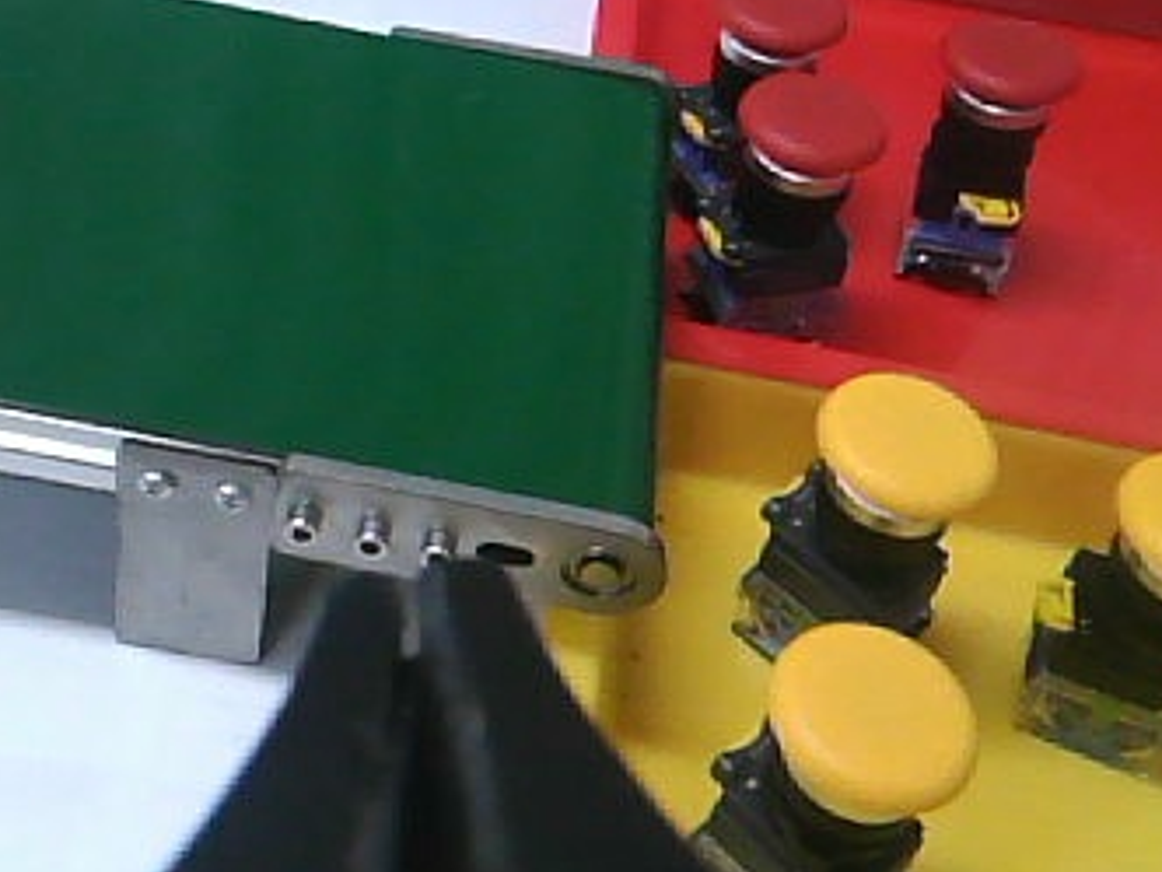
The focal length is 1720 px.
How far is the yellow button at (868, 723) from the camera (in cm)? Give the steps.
Real size ~ 3.6 cm
Edges: (771, 723), (974, 723)
Size in the image = 974 - 771 = 203 px
Depth = focal length * real size / size in the image = 1720 * 3.6 / 203 = 30.5 cm
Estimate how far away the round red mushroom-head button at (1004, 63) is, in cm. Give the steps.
Real size ~ 3.6 cm
Edges: (946, 63), (1079, 63)
Size in the image = 1079 - 946 = 133 px
Depth = focal length * real size / size in the image = 1720 * 3.6 / 133 = 46.6 cm
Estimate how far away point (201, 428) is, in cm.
35.3
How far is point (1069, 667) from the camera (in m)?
0.385
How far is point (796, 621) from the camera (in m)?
0.393
